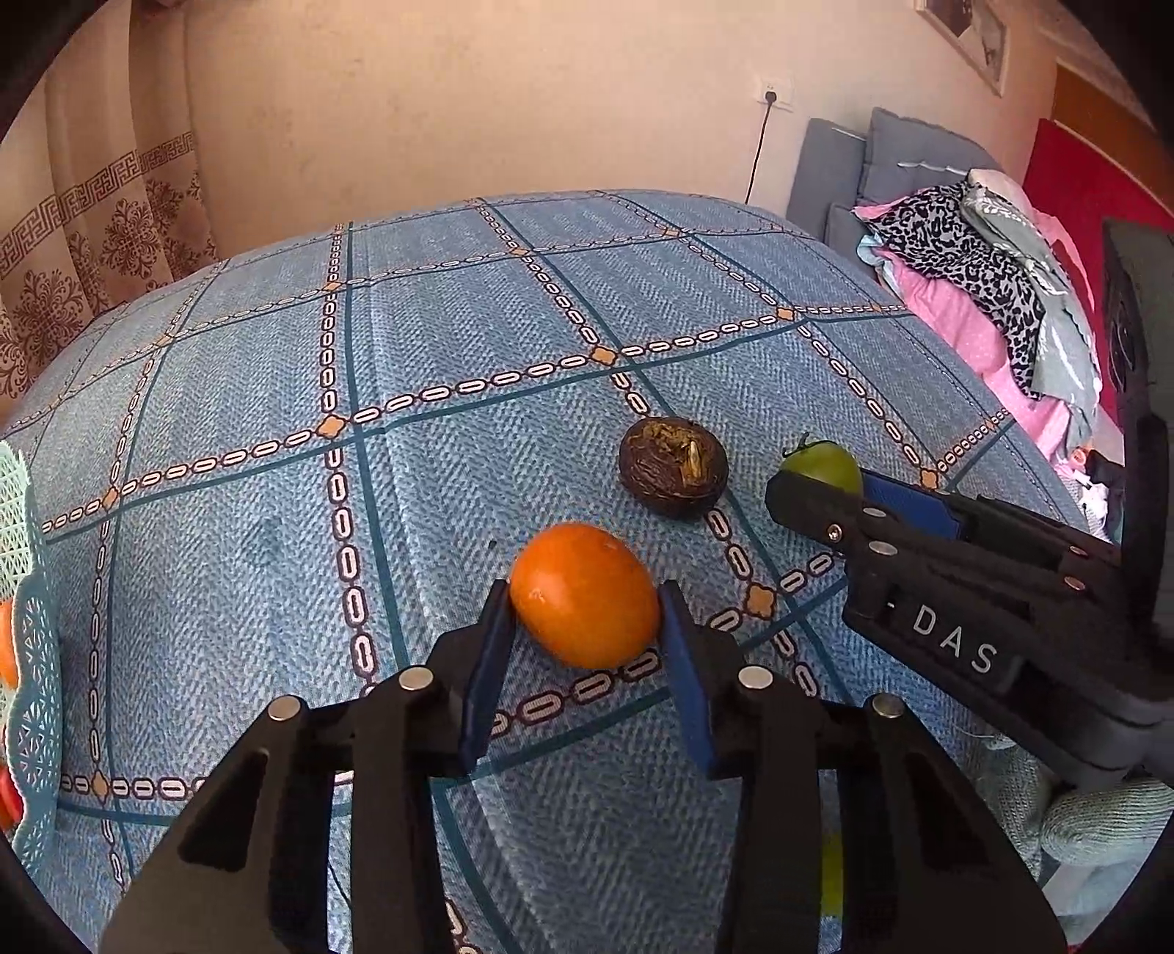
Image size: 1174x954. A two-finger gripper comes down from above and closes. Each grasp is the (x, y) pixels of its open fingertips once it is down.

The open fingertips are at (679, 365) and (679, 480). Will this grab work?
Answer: No

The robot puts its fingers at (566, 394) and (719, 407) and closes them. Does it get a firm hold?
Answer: No

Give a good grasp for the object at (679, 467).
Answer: [[590, 445], [745, 509]]

